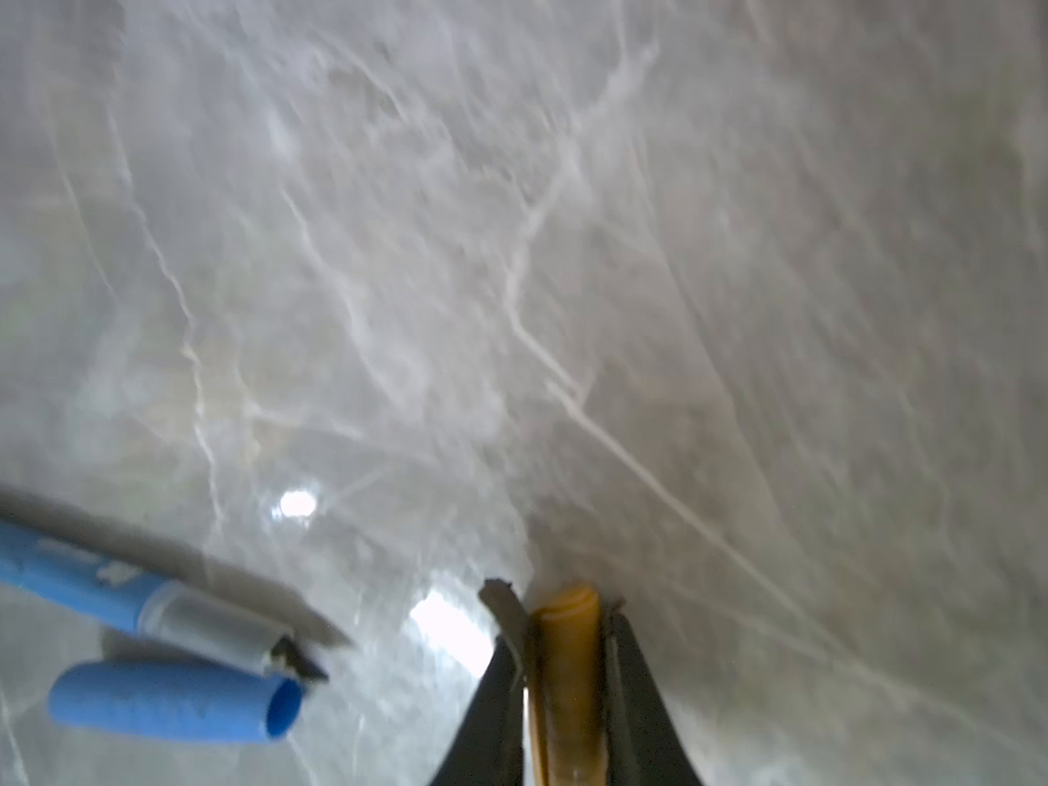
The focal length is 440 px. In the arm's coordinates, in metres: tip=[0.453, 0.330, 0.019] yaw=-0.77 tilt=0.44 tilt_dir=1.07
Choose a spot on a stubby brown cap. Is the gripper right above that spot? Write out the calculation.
Stubby brown cap: pixel (568, 654)
Where the gripper would land: (555, 643)
Error right in the image ≈ 0.004 m
Error up in the image ≈ 0.001 m
Image right, in the arm's axes = (cos(yaw), sin(yaw)) = (cos(-0.77), sin(-0.77)) = (0.718, -0.696)
Image up, in the arm's axes = (-sin(yaw), cos(yaw)) = (0.696, 0.718)
Move = error right × image right + error up × image up = 0.004 × (0.718, -0.696) + 0.001 × (0.696, 0.718) = (0.004, -0.002) m
Target = tip + move = (0.453, 0.330) + (0.004, -0.002) = (0.457, 0.328) m
Length of the move = √(0.004² + (-0.002)²) = 0.004 m
Lined up (within 0.02 m)? 0.004 < 0.02, so yes
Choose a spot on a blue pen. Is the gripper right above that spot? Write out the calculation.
Blue pen: pixel (69, 572)
Where the gripper would land: (555, 643)
Error right in the image ≈ -0.116 m
Error up in the image ≈ 0.010 m
Image right, in the arm's axes = (cos(yaw), sin(yaw)) = (cos(-0.77), sin(-0.77)) = (0.718, -0.696)
Image up, in the arm's axes = (-sin(yaw), cos(yaw)) = (0.696, 0.718)
Move = error right × image right + error up × image up = -0.116 × (0.718, -0.696) + 0.010 × (0.696, 0.718) = (-0.076, 0.088) m
Target = tip + move = (0.453, 0.330) + (-0.076, 0.088) = (0.377, 0.418) m
Length of the move = √((-0.076)² + 0.088²) = 0.116 m
Lined up (within 0.02 m)? 0.116 ≥ 0.02, so no
